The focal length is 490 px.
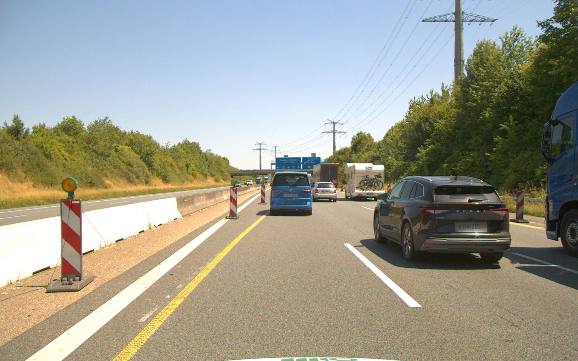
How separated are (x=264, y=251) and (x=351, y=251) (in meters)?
1.88

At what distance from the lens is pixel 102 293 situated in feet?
21.5

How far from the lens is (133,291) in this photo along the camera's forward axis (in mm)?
6573

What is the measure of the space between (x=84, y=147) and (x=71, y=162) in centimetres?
1419

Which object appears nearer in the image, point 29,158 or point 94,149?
point 29,158

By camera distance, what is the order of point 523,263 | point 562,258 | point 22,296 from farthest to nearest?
point 562,258 > point 523,263 > point 22,296

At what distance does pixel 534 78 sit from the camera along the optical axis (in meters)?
36.5

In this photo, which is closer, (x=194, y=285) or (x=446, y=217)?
(x=194, y=285)

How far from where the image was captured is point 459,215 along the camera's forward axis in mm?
8361

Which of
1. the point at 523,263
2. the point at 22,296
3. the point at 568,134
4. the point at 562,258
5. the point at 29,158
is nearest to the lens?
the point at 22,296

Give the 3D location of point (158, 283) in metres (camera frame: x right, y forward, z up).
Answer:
(-1.98, 7.13, -1.48)

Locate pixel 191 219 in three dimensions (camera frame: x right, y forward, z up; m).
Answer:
(-3.99, 18.86, -1.54)

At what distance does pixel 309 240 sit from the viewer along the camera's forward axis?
1237 cm

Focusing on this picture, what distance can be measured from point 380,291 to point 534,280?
106 inches

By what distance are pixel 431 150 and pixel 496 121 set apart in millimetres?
12133

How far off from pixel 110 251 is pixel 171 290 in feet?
14.2

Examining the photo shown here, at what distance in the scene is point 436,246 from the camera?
8407 mm

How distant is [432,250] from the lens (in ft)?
27.9

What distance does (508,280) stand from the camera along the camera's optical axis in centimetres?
744

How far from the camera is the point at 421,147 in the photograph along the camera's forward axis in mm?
58496

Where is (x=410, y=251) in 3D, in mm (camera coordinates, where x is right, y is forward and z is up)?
(2244, 9377, -1364)

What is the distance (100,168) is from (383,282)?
75619 mm

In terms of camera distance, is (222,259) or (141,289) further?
(222,259)
